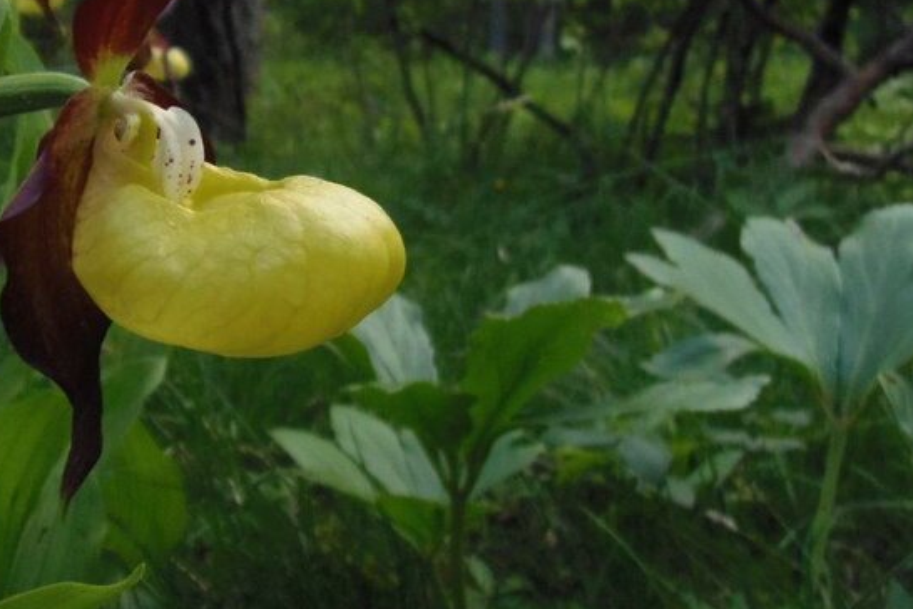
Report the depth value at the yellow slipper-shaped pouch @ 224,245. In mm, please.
The distance between the lens and the yellow slipper-shaped pouch @ 224,245 is 198 millimetres.

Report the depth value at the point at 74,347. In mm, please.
The distance between the lens and the point at 74,347 is 211 millimetres.

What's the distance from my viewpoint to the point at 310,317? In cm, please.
In this image, the depth of the point at 310,317 is roughly 19.6 centimetres.

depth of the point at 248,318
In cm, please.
The point at 248,318 appears at a camera distance of 19.5 centimetres.

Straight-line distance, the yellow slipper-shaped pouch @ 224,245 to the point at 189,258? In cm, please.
The 3D distance between the yellow slipper-shaped pouch @ 224,245 and the point at 189,258 comes to 0.4 centimetres.

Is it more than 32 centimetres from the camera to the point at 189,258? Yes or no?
no

